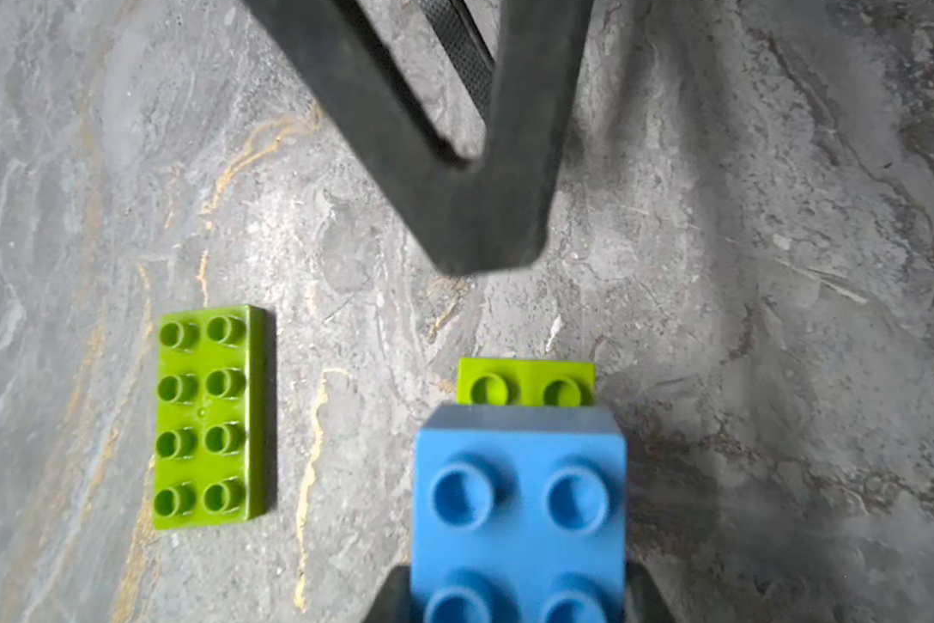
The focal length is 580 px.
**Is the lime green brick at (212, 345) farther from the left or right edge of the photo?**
right

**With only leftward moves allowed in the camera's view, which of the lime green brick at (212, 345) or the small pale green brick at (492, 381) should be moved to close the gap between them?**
the small pale green brick

